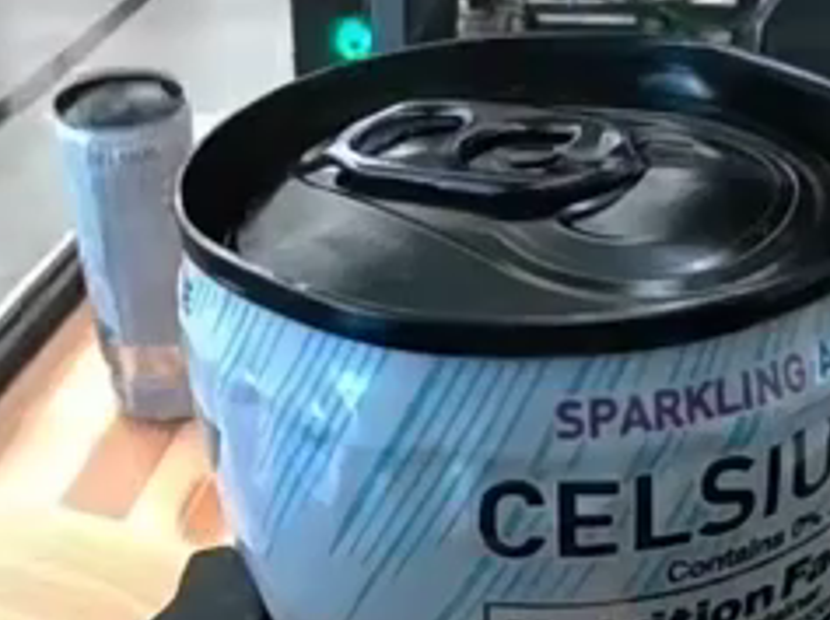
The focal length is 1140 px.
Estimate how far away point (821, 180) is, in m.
0.085
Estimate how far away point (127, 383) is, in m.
0.540
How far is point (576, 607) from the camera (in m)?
0.073
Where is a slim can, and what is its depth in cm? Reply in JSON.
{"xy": [124, 110], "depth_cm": 47.5}
